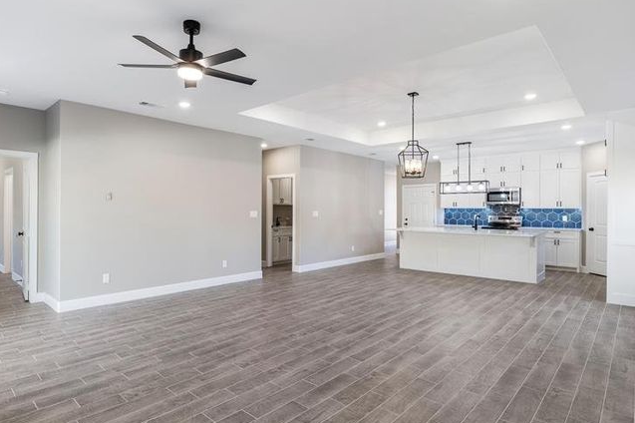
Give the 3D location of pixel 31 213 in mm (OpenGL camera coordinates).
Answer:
(-4231, -34, -5213)

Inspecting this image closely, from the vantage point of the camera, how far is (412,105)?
609cm

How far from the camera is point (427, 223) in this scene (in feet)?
36.8

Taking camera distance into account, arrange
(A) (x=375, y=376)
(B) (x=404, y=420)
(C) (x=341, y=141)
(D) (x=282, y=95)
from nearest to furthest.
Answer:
(B) (x=404, y=420) < (A) (x=375, y=376) < (D) (x=282, y=95) < (C) (x=341, y=141)

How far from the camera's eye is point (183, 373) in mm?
3080

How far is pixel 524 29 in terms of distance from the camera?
3.64 meters

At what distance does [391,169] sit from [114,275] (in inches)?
379

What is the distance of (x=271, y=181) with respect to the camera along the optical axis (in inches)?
359

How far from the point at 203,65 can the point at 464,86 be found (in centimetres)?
375

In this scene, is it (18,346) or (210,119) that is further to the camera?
(210,119)

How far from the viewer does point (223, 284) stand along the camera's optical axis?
6.66 metres

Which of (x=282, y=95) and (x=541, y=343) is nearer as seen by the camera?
(x=541, y=343)

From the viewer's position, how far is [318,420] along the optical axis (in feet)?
8.11

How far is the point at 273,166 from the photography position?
881 centimetres

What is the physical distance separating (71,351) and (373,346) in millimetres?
2949

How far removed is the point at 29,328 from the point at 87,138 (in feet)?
8.32

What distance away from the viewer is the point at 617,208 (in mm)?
5629

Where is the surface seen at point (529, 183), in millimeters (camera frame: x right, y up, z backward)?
(4945, 678, -9340)

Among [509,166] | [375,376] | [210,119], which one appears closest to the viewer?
[375,376]

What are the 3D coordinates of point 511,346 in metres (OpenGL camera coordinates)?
(1.90, -1.33, -3.92)

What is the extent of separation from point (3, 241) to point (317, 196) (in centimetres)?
684

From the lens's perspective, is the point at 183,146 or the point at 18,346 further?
the point at 183,146

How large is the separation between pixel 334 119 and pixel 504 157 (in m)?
4.90
